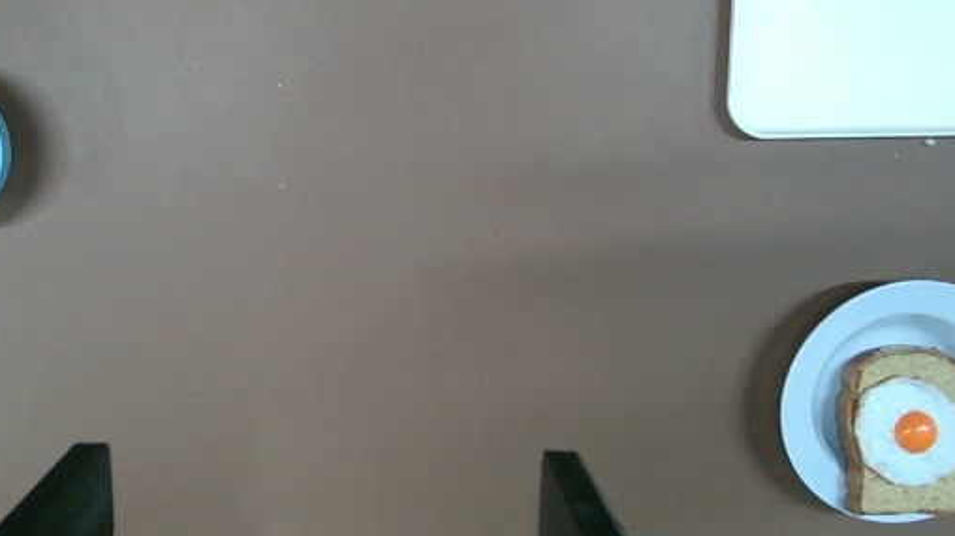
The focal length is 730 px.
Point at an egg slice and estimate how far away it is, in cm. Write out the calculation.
Position in the image: (908, 427)
Opposite edges: (911, 378), (911, 484)
Span in the image = 484 - 378 = 106 px
Physical span ≈ 8.9 cm
Depth = focal length × physical span / span in the image = 730 × 8.9 / 106 = 61.3 cm
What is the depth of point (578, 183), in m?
0.629
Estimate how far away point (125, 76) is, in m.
0.611
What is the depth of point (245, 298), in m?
0.638
